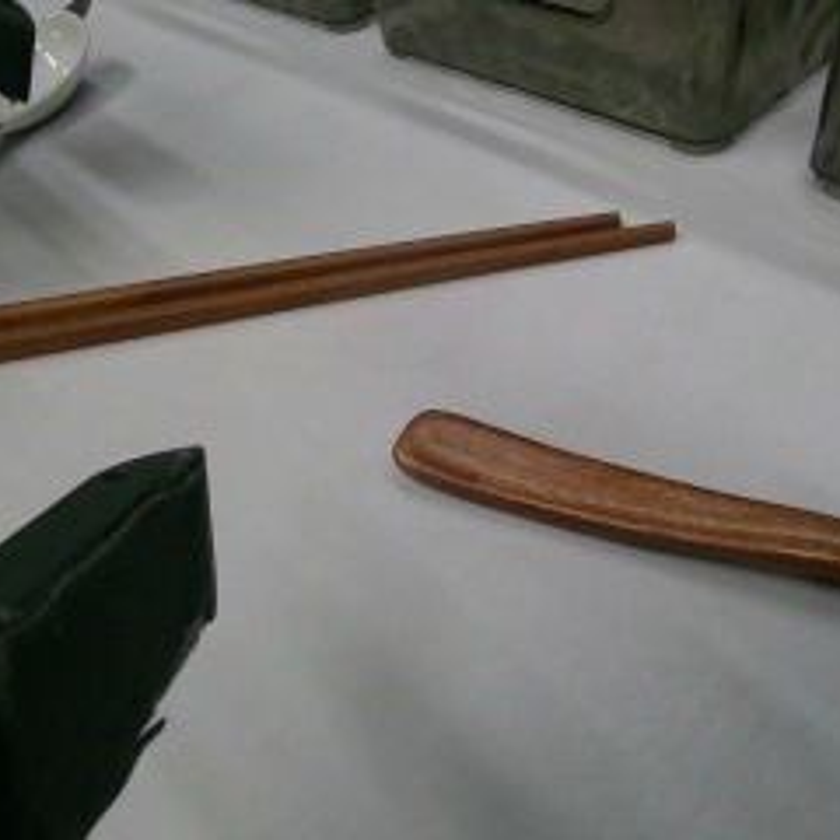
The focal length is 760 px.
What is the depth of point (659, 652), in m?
0.126
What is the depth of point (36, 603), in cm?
5.5
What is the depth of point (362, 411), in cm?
17.2
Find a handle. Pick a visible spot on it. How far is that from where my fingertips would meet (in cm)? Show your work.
Where the fingertips would meet: pixel (542, 464), depth ~ 11.2 cm
Handle: pixel (551, 484), depth ~ 14.4 cm
Ahead = object depth - fingertip depth = 14.4 - 11.2 = 3.2 cm
Right of the fingertips ~ 0.4 cm
Down from the fingertips ~ 0.6 cm
Distance = sqrt(ahead**2 + right**2 + down**2) = sqrt(3.2**2 + 0.4**2 + 0.6**2) = 3.3 cm
